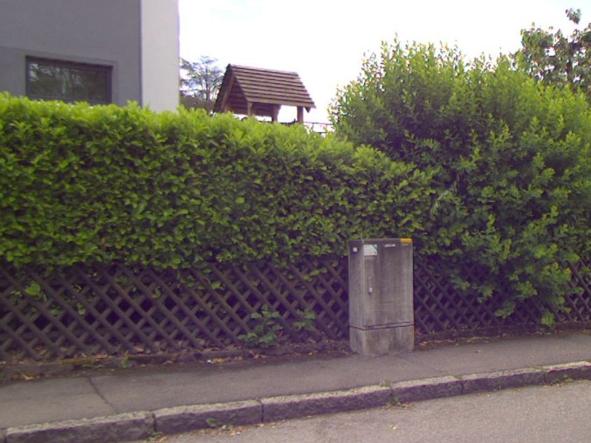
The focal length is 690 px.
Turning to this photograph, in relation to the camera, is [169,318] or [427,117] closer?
[169,318]

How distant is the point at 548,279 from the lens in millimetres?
7786

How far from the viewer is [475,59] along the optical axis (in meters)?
8.36

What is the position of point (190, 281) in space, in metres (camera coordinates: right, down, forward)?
(-0.98, 0.55, 6.68)

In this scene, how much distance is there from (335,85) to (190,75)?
64.5 m

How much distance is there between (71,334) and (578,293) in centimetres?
635

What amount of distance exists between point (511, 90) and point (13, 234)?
18.8ft

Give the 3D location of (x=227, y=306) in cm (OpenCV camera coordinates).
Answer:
(-66, 81, 697)

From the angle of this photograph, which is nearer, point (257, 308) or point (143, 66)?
point (257, 308)

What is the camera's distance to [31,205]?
20.2 feet

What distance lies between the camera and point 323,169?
7.26 meters

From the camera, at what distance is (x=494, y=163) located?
7914mm

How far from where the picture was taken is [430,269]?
7.72 meters

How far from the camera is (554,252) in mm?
7876

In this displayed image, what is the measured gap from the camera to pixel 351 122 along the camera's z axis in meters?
8.40

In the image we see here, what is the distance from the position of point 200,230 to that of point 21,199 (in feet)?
5.10

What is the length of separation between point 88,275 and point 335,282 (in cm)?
249

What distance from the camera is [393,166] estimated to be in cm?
756

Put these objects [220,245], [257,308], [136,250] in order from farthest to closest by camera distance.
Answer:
[257,308] → [220,245] → [136,250]

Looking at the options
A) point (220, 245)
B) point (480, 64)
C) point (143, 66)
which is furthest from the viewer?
point (143, 66)

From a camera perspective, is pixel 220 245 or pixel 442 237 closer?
pixel 220 245

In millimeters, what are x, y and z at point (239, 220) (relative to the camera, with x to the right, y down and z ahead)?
(-543, -7, 6908)

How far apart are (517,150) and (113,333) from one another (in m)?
4.76
